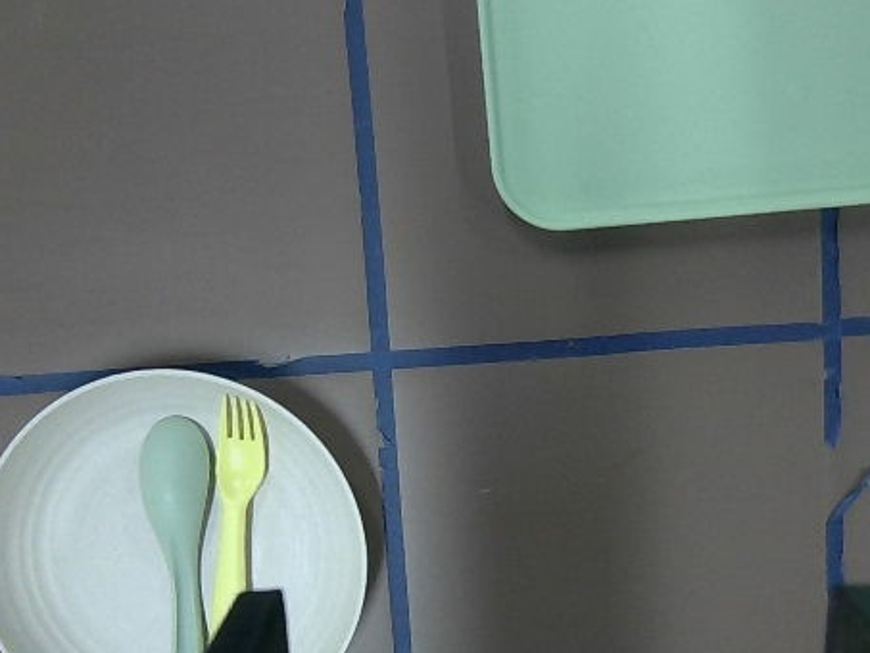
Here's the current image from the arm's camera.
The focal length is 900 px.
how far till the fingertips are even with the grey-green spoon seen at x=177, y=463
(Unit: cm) ~30.6 cm
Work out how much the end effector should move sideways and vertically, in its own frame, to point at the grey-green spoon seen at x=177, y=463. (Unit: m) 0.184 m left; 0.063 m down
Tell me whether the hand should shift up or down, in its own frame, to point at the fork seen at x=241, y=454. down
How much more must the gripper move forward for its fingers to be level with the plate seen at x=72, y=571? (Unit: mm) ~301 mm
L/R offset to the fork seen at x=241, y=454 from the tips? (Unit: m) 0.148 m left
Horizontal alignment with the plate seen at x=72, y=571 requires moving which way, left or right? left
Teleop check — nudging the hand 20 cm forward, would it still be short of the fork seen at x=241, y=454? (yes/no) yes
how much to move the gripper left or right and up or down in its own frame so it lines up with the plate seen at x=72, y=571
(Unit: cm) 24.4 cm left; 12.2 cm down
